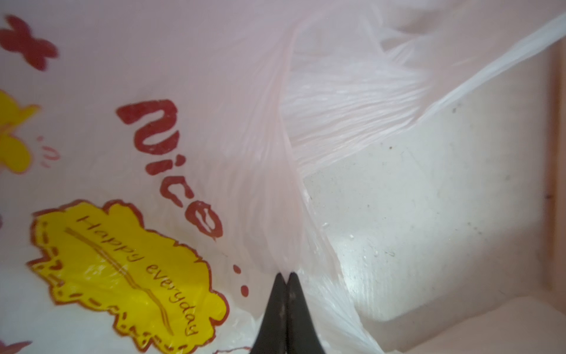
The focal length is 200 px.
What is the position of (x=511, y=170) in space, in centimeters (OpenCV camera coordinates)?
(16.2, -0.2, 14.1)

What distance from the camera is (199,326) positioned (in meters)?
0.107

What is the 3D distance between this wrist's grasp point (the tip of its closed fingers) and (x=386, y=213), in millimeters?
83

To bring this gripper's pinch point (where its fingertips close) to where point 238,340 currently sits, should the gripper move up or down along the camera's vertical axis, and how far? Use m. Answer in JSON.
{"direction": "down", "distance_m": 0.037}

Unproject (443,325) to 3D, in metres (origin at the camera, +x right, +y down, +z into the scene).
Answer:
(0.113, 0.101, 0.141)

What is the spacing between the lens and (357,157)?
128 mm

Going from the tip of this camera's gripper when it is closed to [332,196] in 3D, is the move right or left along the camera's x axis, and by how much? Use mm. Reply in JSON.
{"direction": "right", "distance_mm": 31}

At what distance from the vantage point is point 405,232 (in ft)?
0.446

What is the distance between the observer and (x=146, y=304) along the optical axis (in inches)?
4.07

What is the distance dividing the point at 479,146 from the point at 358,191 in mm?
92

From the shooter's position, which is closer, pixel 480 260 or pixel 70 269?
pixel 70 269

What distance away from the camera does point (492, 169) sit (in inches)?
5.50

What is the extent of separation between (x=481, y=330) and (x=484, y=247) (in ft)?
0.184

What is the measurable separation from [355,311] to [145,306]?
4.96 inches

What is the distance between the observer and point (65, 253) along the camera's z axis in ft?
0.323

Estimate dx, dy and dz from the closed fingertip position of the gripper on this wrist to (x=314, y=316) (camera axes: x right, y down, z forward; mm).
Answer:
(19, 32, 27)

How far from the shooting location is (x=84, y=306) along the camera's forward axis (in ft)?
0.326

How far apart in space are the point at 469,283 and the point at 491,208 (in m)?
0.053

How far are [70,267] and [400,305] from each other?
0.196m

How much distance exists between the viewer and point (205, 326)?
0.107m

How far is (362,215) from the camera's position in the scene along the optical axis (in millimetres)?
132

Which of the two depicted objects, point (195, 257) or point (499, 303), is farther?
point (499, 303)

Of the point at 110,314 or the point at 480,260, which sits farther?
the point at 480,260

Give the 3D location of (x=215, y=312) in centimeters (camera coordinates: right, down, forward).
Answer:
(-3.8, 7.1, 10.9)
